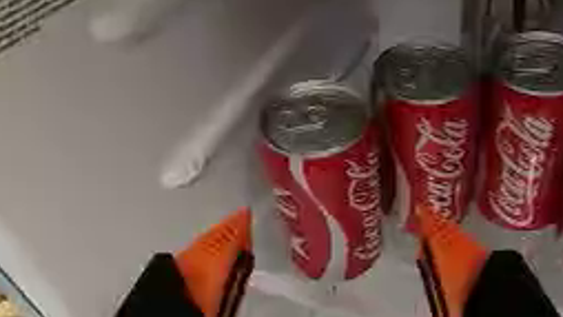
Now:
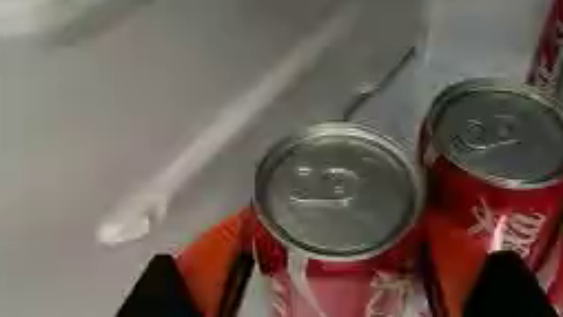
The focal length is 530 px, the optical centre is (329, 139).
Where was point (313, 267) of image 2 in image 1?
[306, 165]
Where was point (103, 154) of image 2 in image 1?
[160, 120]
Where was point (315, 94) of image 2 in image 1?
[295, 79]
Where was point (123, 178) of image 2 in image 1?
[173, 139]
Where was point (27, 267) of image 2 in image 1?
[123, 199]
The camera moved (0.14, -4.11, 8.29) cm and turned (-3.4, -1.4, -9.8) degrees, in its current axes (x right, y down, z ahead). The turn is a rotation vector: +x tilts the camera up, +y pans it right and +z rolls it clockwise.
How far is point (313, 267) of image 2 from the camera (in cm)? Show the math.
Same point in image 1: (306, 165)
Lens distortion: small
With the camera's turn undone = (306, 165) rotated by (3.4, 1.4, 9.8) degrees = (318, 130)
Disparity in y = 130 - 267 = -137 px
Pixels from centre = 130 - 139 = -9 px
Depth = (focal length * move down - pixels from centre * move ahead) / disparity = (530 * (-4.11) - (-9) * 8.29) / (-137) = (-2178.3 - (-74.61)) / (-137) = -2103.69 / (-137) = 15.4 cm
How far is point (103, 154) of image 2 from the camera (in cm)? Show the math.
Same point in image 1: (160, 120)
Lens distortion: small
With the camera's turn undone = (160, 120) rotated by (3.4, 1.4, 9.8) degrees = (182, 61)
Disparity in y = 61 - 154 = -93 px
Pixels from centre = 61 - 139 = -78 px
Depth = (focal length * move down - pixels from centre * move ahead) / disparity = (530 * (-4.11) - (-78) * 8.29) / (-93) = (-2178.3 - (-646.62)) / (-93) = -1531.68 / (-93) = 16.5 cm
